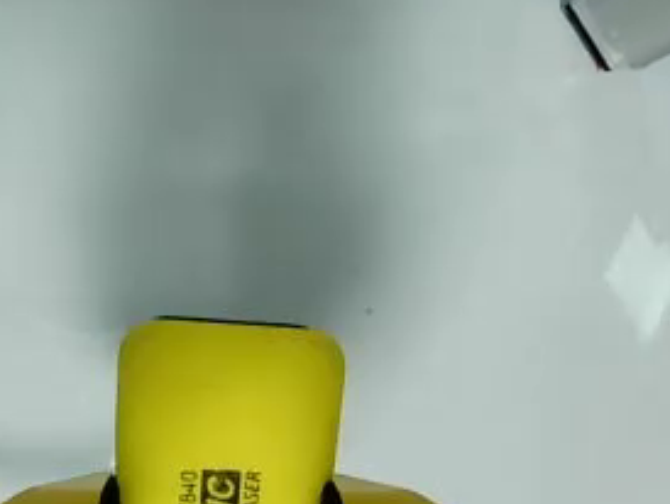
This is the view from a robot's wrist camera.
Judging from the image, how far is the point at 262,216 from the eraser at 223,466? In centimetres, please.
9.8 cm

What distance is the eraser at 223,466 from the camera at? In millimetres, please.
91 mm

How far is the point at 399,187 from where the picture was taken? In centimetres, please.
18.6 cm

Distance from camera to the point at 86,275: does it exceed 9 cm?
Yep

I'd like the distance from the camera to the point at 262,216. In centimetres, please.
17.3 cm

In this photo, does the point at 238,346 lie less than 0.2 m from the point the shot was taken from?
Yep

